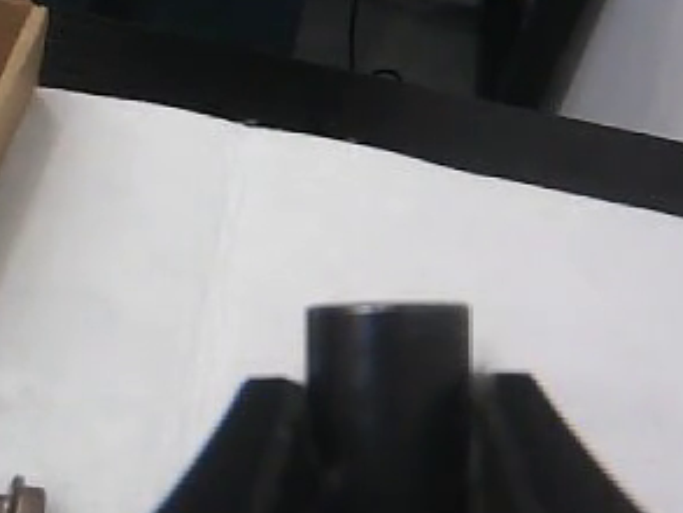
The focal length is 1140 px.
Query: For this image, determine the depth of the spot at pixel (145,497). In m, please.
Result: 0.361
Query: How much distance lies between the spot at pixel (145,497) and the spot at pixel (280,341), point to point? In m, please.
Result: 0.077
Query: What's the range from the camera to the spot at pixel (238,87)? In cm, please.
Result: 50.9
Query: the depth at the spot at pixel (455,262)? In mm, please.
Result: 458
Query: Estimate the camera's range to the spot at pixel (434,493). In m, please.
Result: 0.110
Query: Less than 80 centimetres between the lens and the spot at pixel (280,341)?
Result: Yes.
